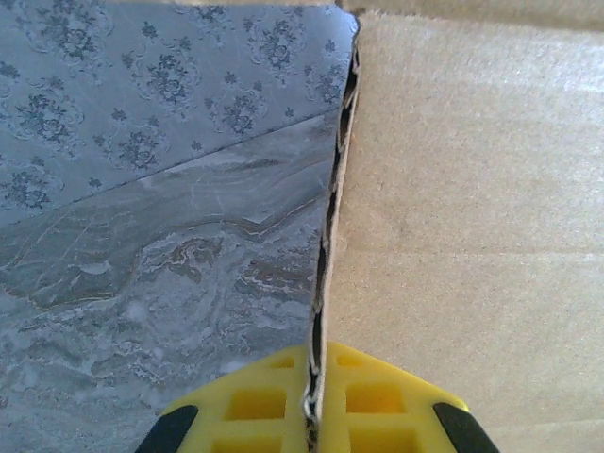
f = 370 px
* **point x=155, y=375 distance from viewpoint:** 28 cm.
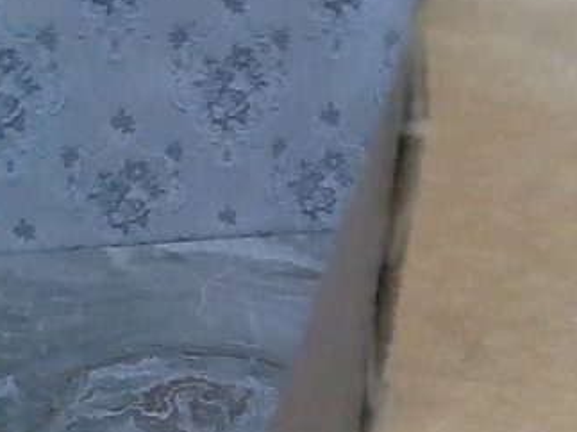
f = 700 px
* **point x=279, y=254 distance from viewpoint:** 43 cm.
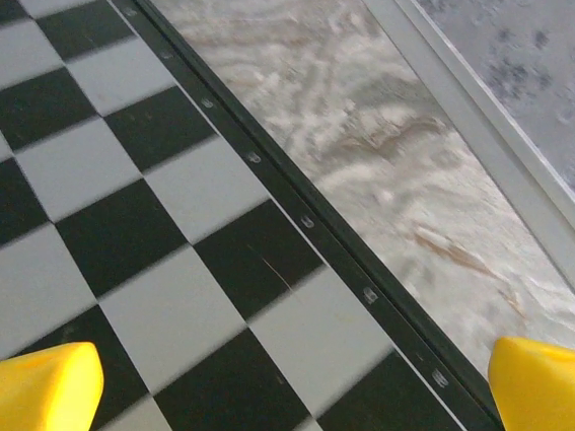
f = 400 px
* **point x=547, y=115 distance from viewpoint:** 31 cm.
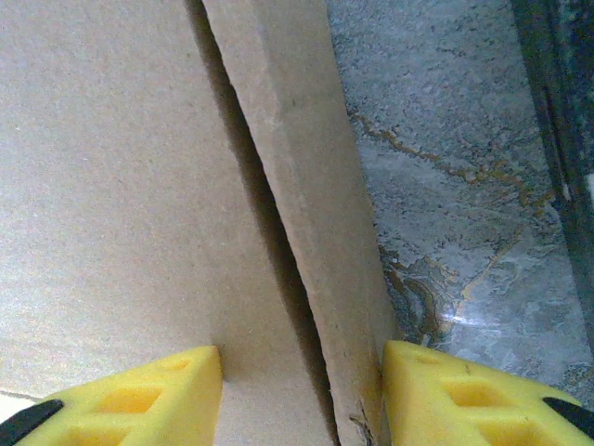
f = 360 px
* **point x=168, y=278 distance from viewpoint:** 10 cm.
